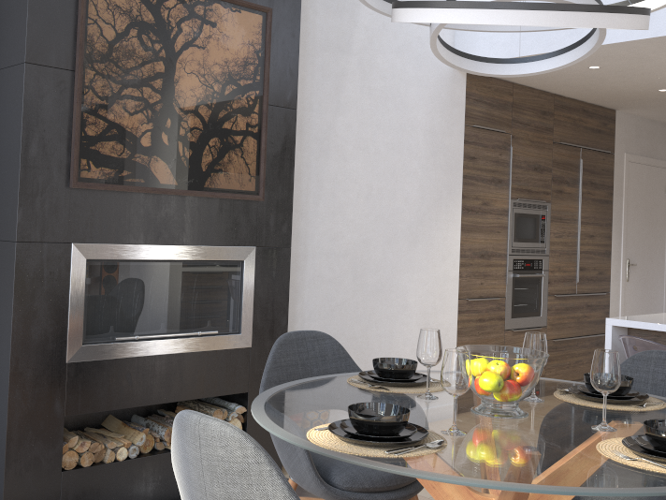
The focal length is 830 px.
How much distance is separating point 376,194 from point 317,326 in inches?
37.4

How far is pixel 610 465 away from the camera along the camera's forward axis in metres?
2.00

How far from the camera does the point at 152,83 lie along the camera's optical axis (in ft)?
12.3

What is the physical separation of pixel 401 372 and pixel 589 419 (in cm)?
66

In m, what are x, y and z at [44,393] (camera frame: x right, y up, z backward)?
(-1.21, -0.60, -3.48)

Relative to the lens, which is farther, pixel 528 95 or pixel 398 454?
pixel 528 95

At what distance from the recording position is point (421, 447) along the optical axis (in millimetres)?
2083

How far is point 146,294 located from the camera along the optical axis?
12.5 ft

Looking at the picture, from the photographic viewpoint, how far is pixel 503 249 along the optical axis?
6.35 meters

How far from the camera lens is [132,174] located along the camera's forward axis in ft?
12.1

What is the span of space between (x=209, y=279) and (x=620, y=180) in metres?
4.87

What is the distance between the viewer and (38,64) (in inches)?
133

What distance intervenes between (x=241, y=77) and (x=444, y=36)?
216cm

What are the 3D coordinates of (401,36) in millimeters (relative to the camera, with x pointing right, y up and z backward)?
(454, 1407, -5431)

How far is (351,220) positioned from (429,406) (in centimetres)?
268

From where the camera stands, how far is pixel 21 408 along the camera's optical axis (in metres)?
3.41

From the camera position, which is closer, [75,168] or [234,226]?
[75,168]

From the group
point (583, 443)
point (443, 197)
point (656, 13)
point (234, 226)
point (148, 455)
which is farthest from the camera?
point (443, 197)

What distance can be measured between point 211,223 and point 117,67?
0.87 metres

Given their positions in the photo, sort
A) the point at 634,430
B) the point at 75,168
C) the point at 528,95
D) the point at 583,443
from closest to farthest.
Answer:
the point at 583,443, the point at 634,430, the point at 75,168, the point at 528,95

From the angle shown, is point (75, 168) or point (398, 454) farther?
point (75, 168)

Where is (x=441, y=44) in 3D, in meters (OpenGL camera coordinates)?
(0.34, 0.65, -2.62)

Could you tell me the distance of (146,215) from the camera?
3.77 meters
